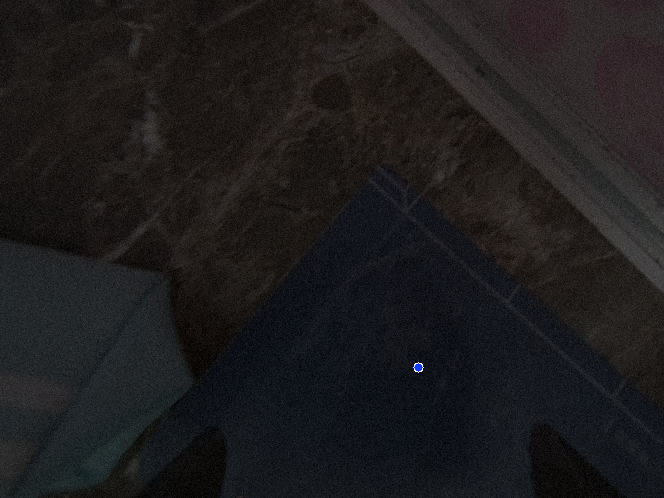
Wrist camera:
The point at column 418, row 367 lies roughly 4.8 centimetres from the fingertips.
